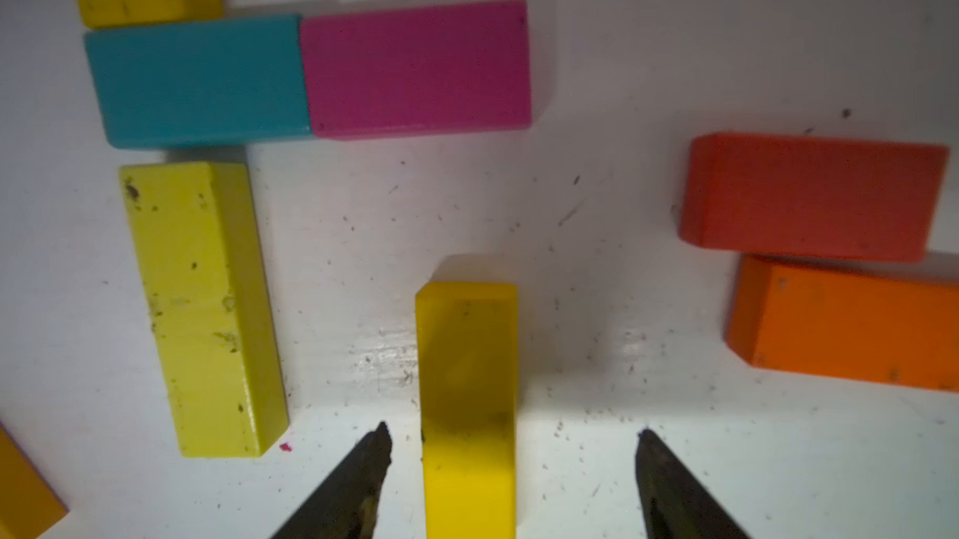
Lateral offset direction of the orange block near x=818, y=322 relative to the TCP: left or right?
right
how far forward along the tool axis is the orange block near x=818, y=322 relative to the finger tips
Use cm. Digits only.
2.0
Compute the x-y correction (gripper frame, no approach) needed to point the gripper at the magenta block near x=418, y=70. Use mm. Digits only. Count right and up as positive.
-23, 85
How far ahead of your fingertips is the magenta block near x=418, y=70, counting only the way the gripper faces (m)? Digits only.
0.039
